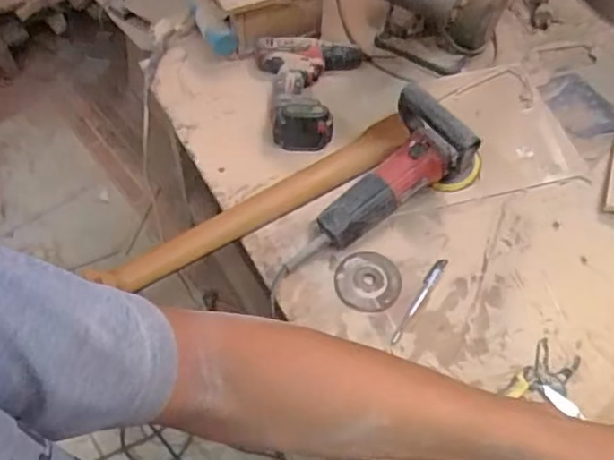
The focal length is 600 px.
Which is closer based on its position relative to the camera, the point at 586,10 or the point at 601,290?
the point at 601,290

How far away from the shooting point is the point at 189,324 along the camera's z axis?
0.36 meters

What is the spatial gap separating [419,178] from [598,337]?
306 mm

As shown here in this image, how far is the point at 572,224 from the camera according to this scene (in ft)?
2.81

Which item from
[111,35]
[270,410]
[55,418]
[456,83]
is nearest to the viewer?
[55,418]

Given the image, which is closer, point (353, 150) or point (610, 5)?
point (353, 150)

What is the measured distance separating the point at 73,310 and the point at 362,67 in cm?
79.8

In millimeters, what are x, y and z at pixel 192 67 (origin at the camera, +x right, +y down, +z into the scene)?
(-195, -276, 1004)

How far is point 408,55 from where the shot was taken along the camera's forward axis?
1001 millimetres

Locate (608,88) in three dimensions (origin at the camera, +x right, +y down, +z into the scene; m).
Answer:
(0.497, -0.235, 0.987)

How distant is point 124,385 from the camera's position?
0.31 metres

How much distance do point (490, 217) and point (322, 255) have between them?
254mm

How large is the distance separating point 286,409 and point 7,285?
0.17 meters

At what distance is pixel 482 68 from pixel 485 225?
1.023 ft

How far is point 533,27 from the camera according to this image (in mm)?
1067

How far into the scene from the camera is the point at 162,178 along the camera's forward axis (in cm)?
165.2

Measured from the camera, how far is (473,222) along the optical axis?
2.829 feet

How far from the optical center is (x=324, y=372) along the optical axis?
0.36 meters

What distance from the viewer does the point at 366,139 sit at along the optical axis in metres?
0.90

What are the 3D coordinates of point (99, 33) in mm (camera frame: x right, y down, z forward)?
(-627, -596, 1787)

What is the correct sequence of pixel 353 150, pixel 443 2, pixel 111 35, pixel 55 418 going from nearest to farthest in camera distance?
pixel 55 418 → pixel 443 2 → pixel 353 150 → pixel 111 35

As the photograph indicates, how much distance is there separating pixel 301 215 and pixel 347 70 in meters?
0.30

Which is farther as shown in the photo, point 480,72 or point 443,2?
point 480,72
